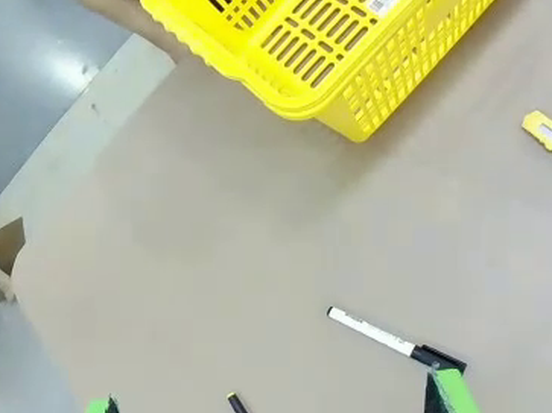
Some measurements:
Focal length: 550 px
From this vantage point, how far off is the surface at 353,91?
I'd estimate 40.6 centimetres.
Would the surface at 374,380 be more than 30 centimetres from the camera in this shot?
Yes
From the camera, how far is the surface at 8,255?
Approximately 190.4 centimetres.
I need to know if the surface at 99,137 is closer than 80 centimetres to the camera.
No
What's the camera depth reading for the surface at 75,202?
It's about 66.3 centimetres away.
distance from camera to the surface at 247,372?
Somewhere near 52.8 centimetres.
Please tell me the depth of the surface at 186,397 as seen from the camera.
54.7 centimetres.
